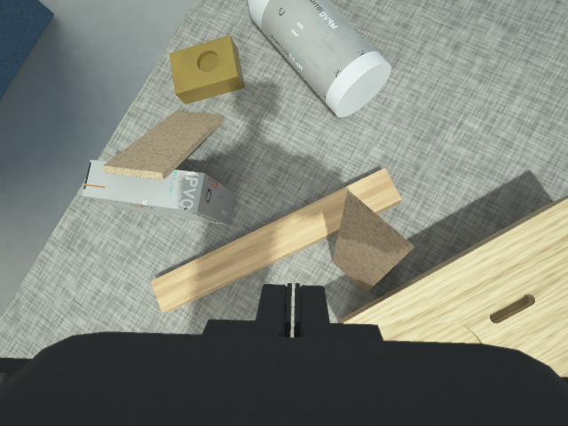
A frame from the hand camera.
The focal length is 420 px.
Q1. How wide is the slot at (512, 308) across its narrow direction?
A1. 0.3 inches.

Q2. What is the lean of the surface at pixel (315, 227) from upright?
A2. 90°.

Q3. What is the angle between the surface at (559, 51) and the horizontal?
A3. 0°.

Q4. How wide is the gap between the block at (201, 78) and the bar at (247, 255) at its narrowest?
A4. 5.8 inches.

